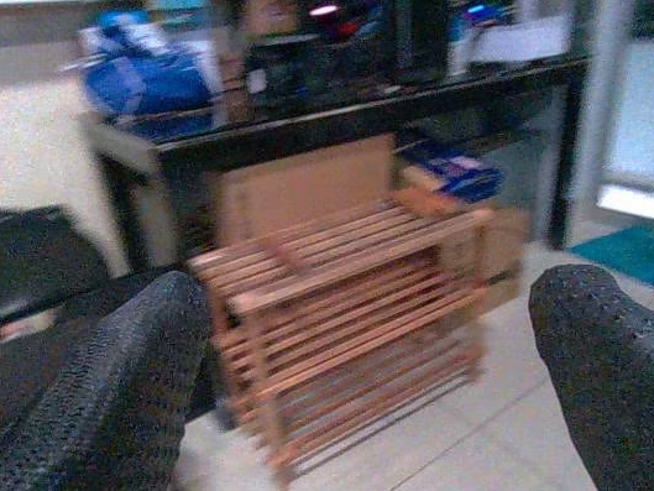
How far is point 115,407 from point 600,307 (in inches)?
2.85

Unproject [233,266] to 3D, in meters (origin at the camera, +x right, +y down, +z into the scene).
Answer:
(-0.173, 0.039, 0.925)

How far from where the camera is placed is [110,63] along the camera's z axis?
43.92 inches

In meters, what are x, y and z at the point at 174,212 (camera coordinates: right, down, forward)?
(-0.283, -0.062, 0.936)

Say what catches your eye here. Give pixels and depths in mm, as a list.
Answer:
- wooden rack [350, 297]: 1115 mm

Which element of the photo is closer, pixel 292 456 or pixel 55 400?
pixel 55 400

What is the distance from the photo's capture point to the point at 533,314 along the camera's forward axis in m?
0.094

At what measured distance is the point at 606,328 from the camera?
0.075 meters

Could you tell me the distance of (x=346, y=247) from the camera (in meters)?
0.953

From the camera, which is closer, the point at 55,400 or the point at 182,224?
the point at 55,400

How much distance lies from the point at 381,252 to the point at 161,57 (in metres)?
0.701

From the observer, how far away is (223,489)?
3.206 feet

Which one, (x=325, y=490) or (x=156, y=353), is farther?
(x=325, y=490)

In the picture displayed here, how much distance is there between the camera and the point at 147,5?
1.263m

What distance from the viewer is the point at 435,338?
4.193 feet

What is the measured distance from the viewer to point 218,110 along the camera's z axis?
1.113 m

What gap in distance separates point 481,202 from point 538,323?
4.162 feet

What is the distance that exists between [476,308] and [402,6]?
66.9cm
